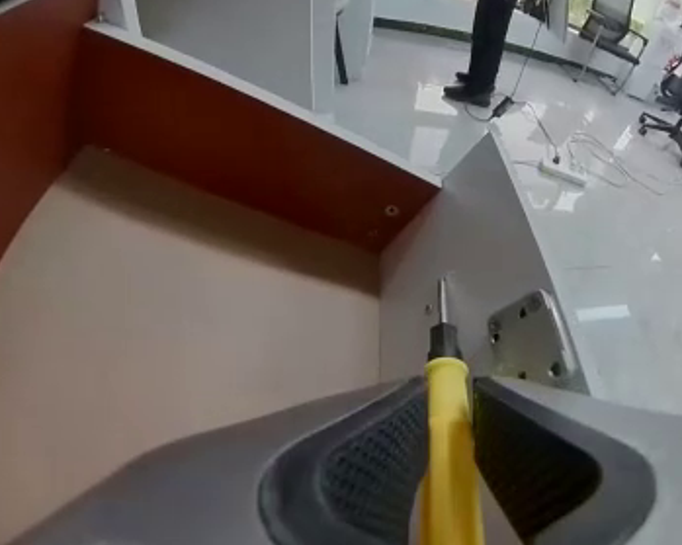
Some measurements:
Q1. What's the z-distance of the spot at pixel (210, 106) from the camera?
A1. It's about 16.9 cm away.

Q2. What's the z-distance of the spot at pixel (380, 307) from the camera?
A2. It's about 24.6 cm away.

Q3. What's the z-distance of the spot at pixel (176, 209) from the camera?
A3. It's about 20.6 cm away.

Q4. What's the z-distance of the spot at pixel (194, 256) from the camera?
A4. It's about 20.2 cm away.

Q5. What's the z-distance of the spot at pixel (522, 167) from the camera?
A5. It's about 98.0 cm away.

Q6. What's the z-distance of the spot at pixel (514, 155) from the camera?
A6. It's about 101.9 cm away.

